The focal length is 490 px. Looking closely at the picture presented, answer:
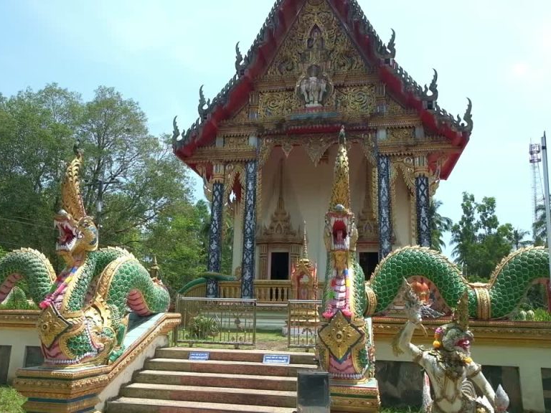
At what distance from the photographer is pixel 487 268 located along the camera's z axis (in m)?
33.2

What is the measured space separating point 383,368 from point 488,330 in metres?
1.45

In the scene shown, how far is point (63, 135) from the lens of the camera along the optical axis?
2065 cm

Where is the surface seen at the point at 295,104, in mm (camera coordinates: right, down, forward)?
(588, -3050, 14527)

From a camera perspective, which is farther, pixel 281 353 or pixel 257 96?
pixel 257 96

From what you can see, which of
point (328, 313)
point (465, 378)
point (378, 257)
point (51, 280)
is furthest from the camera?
point (378, 257)

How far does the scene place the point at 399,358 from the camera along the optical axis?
6.48 m

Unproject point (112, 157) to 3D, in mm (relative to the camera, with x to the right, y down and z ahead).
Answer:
(-7776, -2354, 23174)

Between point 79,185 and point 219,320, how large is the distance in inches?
140

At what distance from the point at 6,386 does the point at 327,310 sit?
220 inches

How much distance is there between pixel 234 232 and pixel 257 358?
1011 centimetres

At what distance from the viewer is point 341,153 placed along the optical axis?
5399 mm

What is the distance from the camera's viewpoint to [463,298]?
3.98 meters

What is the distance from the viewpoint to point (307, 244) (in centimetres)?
1580

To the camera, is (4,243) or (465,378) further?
(4,243)

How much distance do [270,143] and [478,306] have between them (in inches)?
360

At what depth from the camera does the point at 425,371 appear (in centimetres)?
417

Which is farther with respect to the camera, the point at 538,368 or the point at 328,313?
the point at 538,368

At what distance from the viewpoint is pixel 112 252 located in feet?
21.6

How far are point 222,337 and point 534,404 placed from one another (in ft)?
14.1

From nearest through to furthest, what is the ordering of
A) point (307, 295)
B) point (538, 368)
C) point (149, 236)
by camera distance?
point (538, 368) < point (307, 295) < point (149, 236)

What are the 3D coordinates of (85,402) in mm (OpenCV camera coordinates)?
(-2034, 2103, 5187)

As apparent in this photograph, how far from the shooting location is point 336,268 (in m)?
5.44
